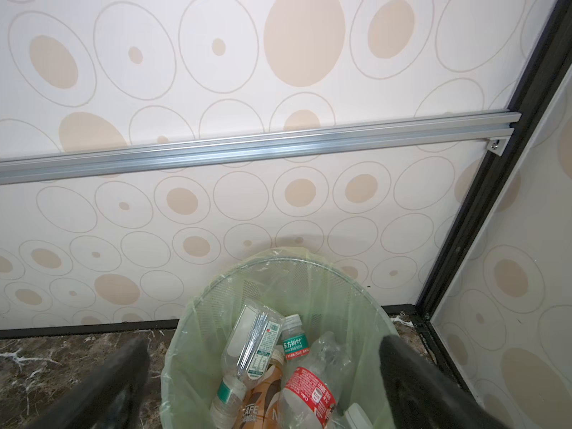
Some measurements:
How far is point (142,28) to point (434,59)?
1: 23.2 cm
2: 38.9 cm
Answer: 2
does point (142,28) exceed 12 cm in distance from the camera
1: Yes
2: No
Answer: 1
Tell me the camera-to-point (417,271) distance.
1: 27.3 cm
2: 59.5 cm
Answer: 2
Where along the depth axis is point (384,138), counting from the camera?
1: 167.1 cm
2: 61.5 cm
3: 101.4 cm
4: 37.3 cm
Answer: 4
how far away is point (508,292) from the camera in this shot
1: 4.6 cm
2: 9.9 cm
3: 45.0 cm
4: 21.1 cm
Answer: 3
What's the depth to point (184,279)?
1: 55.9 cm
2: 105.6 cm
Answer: 1
